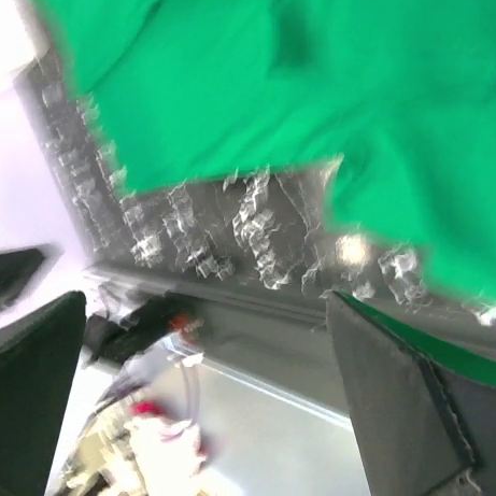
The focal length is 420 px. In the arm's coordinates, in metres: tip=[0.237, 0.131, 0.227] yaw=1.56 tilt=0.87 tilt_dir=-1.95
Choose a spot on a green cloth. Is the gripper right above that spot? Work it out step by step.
Green cloth: pixel (416, 81)
Where the gripper would land: (451, 147)
Error right in the picture ≈ -0.030 m
Error up in the picture ≈ 0.036 m
Picture right, in the arm's axes = (cos(yaw), sin(yaw)) = (cos(1.56), sin(1.56)) = (0.011, 1.000)
Picture up, in the arm's axes = (-sin(yaw), cos(yaw)) = (-1.000, 0.011)
Move = error right × picture right + error up × picture up = -0.030 × (0.011, 1.000) + 0.036 × (-1.000, 0.011) = (-0.036, -0.030) m
Target = tip + move = (0.237, 0.131) + (-0.036, -0.030) = (0.201, 0.101) m
Length of the move = √((-0.036)² + (-0.030)²) = 0.047 m
Lined up (within 0.02 m)? 0.047 ≥ 0.02, so no
